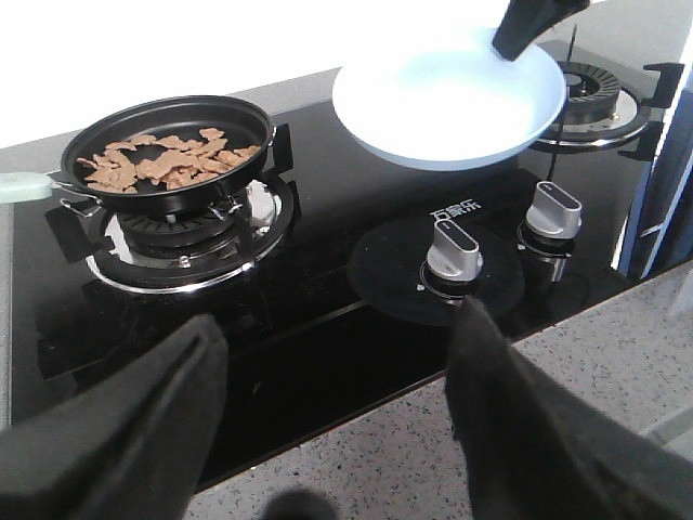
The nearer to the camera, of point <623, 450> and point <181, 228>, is point <623, 450>.
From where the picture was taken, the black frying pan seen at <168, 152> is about 45.2 cm away.
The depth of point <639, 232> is 43.3 cm.
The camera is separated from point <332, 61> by 76.8 cm.
